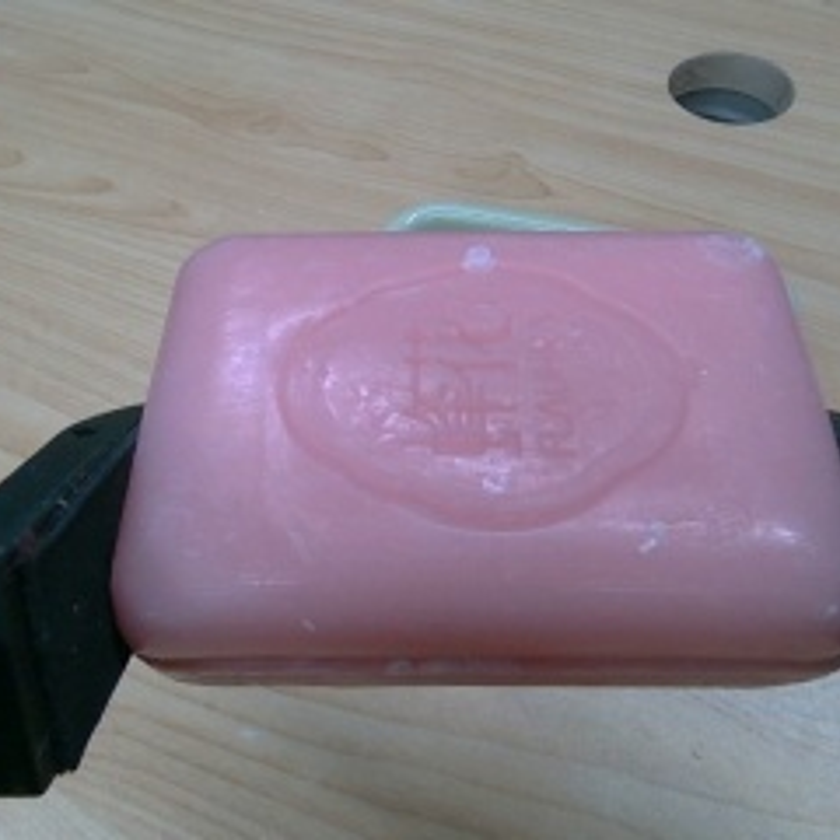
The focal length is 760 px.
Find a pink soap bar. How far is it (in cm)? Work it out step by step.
Pixel: (488, 481)
Edge pixels: (138, 460), (838, 460)
Span in the image = 838 - 138 = 700 px
Actual span ≈ 7.4 cm
Depth = focal length * actual span / span in the image = 760 * 7.4 / 700 = 8.0 cm
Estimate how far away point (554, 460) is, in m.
0.08
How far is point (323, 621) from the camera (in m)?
0.07
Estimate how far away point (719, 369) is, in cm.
8.3
